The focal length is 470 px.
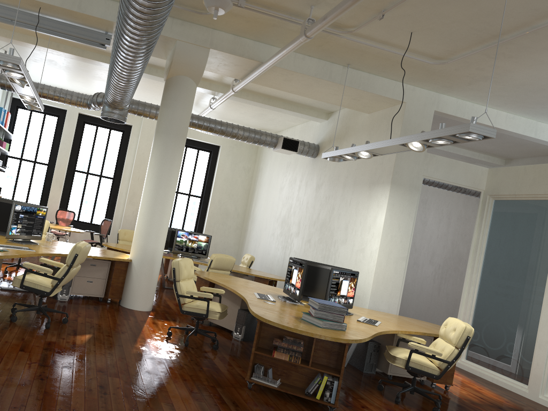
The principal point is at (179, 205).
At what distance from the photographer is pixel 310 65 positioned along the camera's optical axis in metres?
7.51

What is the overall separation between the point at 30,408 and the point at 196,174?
1967cm

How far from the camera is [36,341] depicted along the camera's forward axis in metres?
4.82

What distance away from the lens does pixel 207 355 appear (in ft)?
18.3

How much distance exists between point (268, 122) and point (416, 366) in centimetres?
820

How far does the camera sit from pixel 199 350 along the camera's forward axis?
5730 mm

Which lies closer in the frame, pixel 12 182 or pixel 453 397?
pixel 453 397

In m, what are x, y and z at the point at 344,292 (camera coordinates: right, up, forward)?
(2.12, -1.12, 6.09)

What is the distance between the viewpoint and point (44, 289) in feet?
17.5

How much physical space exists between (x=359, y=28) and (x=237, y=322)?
4281 mm

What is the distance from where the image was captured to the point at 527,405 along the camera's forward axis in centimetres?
627

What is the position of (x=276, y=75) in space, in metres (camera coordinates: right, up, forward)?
(1.60, 2.14, 7.79)

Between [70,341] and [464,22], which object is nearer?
[70,341]

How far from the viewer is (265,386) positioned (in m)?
4.85

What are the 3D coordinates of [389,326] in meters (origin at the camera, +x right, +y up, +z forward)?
(2.52, -1.45, 5.68)

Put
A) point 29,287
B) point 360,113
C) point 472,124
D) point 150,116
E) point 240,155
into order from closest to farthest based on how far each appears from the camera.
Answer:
point 472,124, point 29,287, point 360,113, point 150,116, point 240,155

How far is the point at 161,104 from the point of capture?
24.8 ft

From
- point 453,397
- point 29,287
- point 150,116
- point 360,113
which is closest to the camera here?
point 29,287

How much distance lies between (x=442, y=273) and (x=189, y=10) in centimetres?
1011

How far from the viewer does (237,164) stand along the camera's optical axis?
14516 millimetres

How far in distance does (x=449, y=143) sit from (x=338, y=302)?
2.28 m

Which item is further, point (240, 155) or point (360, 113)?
point (240, 155)

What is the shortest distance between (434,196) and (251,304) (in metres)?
10.5
